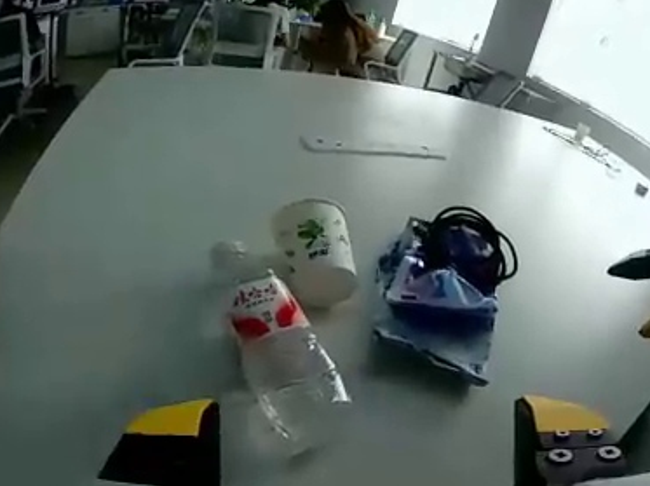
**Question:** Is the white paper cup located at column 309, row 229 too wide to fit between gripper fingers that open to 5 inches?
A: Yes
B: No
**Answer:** B

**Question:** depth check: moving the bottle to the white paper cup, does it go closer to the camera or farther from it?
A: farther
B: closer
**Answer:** A

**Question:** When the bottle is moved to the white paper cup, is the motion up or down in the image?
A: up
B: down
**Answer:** A

